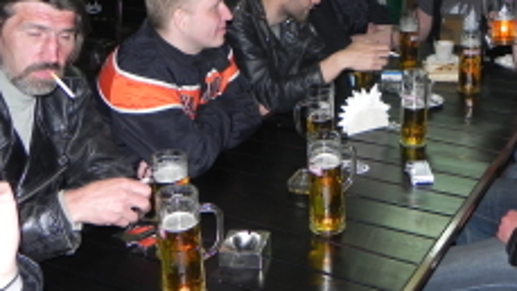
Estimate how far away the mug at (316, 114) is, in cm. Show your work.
Endpoints: (317, 85), (317, 138)
Physical span ≈ 13.4 cm
Apparent span = 138 - 85 = 53 px
Focal length ≈ 680 px
Distance from the camera = focal length * physical span / apparent span = 680 * 13.4 / 53 = 171.9 cm
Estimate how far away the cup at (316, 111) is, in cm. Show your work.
Endpoints: (317, 85), (317, 138)
Physical span ≈ 13.4 cm
Apparent span = 138 - 85 = 53 px
Distance from the camera = focal length * physical span / apparent span = 680 * 13.4 / 53 = 171.9 cm
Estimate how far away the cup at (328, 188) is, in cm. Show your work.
Endpoints: (325, 139), (327, 237)
Physical span ≈ 20.2 cm
Apparent span = sqrt((327 - 325)^2 + (237 - 139)^2) = 98 px
Distance from the camera = focal length * physical span / apparent span = 680 * 20.2 / 98 = 140.2 cm
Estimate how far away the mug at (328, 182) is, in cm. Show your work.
Endpoints: (324, 139), (327, 237)
Physical span ≈ 20.3 cm
Apparent span = sqrt((327 - 324)^2 + (237 - 139)^2) = 98 px
Distance from the camera = focal length * physical span / apparent span = 680 * 20.3 / 98 = 140.9 cm
